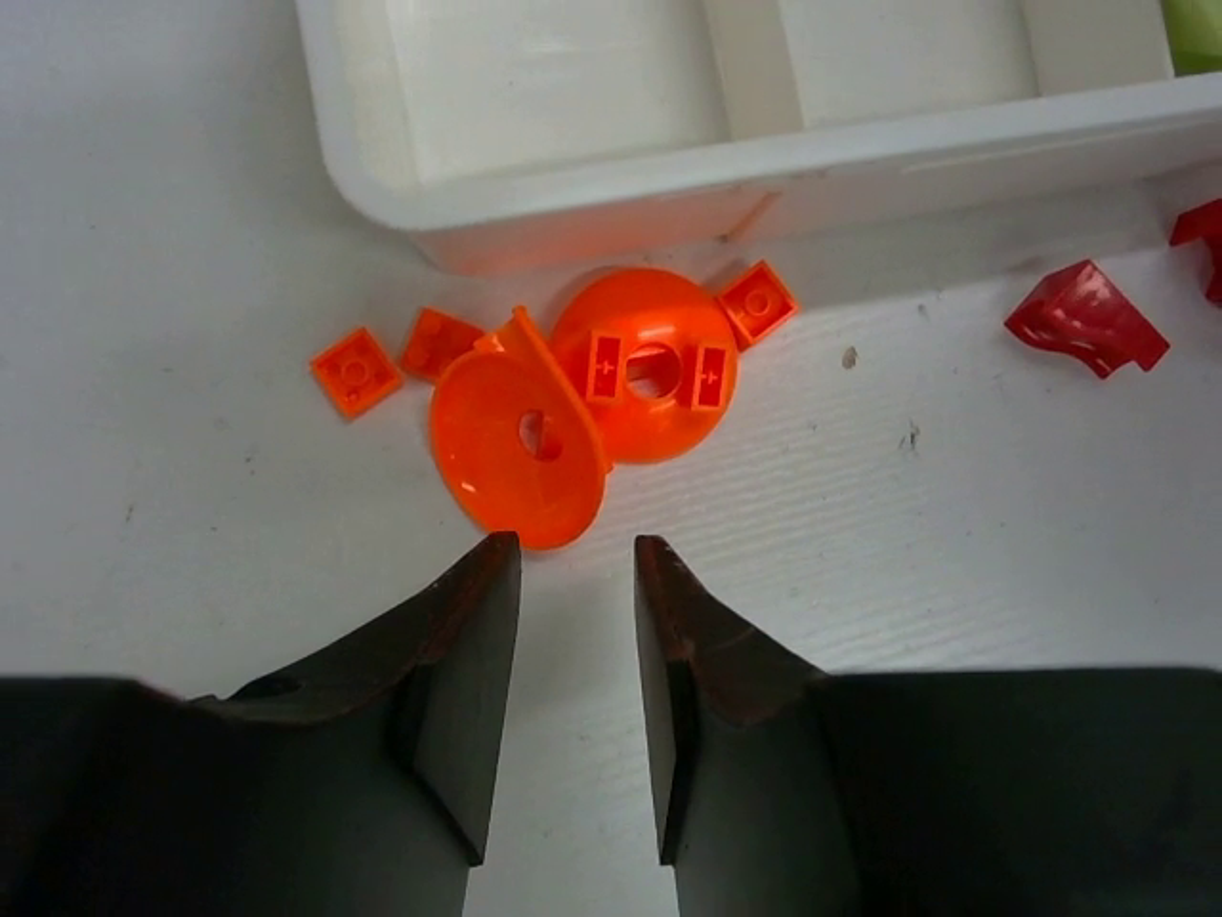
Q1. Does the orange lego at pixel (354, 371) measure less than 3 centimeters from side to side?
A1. yep

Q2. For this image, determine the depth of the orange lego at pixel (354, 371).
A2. 17.7 centimeters

